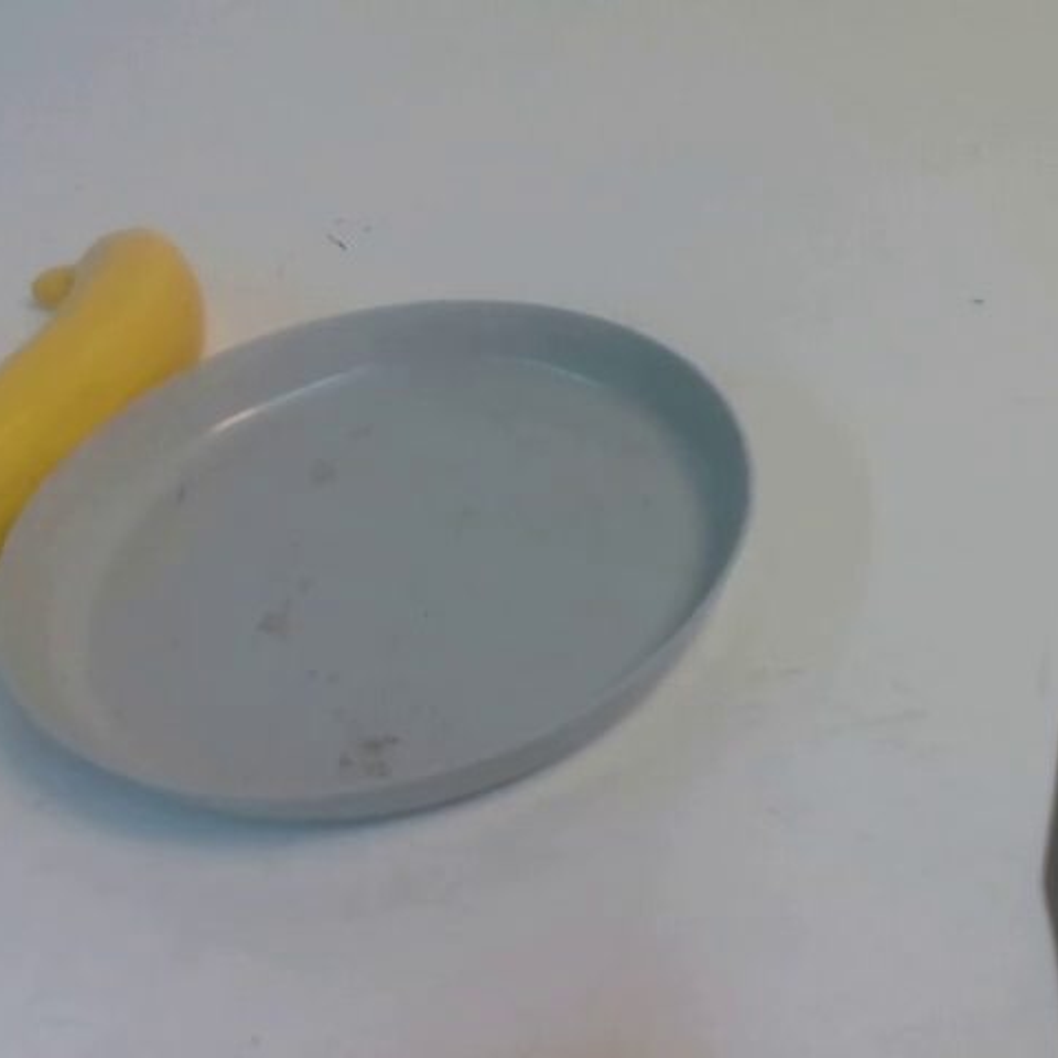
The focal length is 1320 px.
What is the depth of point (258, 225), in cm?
47.6
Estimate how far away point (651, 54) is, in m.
0.568
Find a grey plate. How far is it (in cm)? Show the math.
Pixel: (391, 552)
Edge pixels: (3, 676), (745, 450)
Apparent size = sqrt((745 - 3)^2 + (676 - 450)^2) = 776 px
Real size ≈ 18.6 cm
Depth = focal length * real size / apparent size = 1320 * 18.6 / 776 = 31.6 cm
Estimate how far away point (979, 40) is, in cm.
55.6
